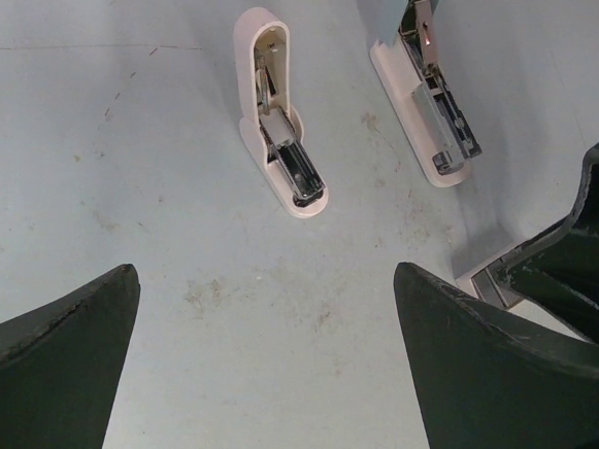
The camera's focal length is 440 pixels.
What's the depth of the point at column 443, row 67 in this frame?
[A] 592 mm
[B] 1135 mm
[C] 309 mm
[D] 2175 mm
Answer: C
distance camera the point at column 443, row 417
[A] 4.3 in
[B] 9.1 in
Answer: A
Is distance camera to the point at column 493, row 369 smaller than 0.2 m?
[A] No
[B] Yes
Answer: B
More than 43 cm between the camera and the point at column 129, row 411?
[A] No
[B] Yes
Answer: A
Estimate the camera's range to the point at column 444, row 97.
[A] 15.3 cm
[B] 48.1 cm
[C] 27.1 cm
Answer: C
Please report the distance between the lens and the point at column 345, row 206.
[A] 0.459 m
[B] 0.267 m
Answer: B
